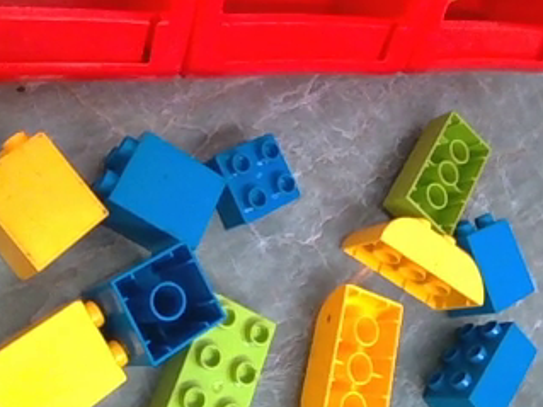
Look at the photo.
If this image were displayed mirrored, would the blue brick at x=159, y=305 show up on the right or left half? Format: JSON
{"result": "right"}
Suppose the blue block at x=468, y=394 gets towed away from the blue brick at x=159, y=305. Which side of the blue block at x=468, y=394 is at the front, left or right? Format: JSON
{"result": "right"}
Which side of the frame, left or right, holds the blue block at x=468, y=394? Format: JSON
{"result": "right"}
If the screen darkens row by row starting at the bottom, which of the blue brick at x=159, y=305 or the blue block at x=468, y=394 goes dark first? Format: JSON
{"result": "the blue block"}
